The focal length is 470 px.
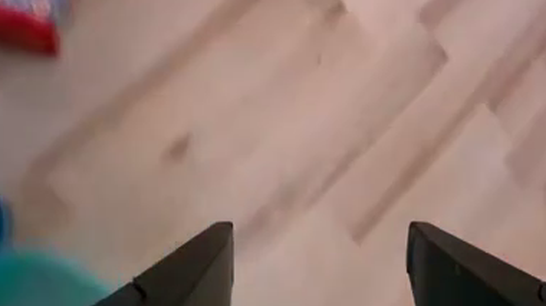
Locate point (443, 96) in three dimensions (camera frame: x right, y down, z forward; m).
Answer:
(0.128, -0.042, 0.346)

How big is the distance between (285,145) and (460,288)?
225mm

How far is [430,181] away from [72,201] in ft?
0.779

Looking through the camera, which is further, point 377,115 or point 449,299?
point 377,115

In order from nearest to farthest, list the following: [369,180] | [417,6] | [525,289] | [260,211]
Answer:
[525,289] < [260,211] < [369,180] < [417,6]

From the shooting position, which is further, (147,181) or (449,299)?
(147,181)

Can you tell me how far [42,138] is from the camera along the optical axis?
259 mm

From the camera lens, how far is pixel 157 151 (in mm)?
277

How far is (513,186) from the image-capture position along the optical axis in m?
0.358

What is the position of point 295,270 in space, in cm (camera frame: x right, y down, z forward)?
(1.4, 7.5, 29.6)

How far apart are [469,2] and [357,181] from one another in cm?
17.6

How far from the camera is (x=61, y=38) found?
26.7 cm

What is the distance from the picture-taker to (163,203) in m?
0.275

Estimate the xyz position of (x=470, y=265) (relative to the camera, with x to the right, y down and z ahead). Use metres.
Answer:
(0.035, 0.020, 0.080)

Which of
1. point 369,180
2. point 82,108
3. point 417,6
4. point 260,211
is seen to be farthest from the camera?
point 417,6

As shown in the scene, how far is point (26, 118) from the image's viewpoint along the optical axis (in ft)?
0.845

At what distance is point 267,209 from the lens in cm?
29.5

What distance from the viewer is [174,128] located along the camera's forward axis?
0.282 m

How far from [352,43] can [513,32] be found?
150mm

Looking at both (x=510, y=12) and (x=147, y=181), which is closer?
(x=147, y=181)

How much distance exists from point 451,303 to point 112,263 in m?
0.220

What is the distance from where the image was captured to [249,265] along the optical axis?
0.287 meters

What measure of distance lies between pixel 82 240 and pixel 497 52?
332 millimetres
